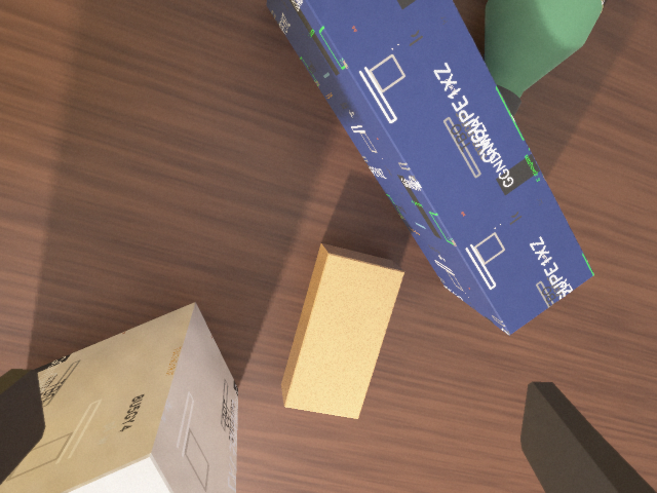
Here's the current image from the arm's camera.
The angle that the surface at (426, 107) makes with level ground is 0°.
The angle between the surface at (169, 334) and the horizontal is 90°.
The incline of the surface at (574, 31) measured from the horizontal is 35°.
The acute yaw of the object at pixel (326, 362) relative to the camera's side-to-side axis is 74°.
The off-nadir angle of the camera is 16°.
